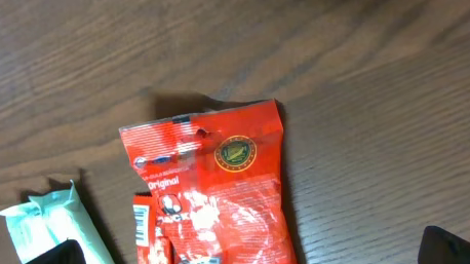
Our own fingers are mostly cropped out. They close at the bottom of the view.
Q: How far sideways must you move the gripper to be aligned with the green packet, in centimeters? Leave out the unit. Count right as positive.
A: -16.2
Q: how far in front of the tool tip is the red pouch at (203, 156), along the approach
In centimeters, please. Leave out the unit.
A: 13.4
Q: if the hand moves 7 centimetres straight ahead, does it still fall short of the green packet
(Y/N)
A: Y
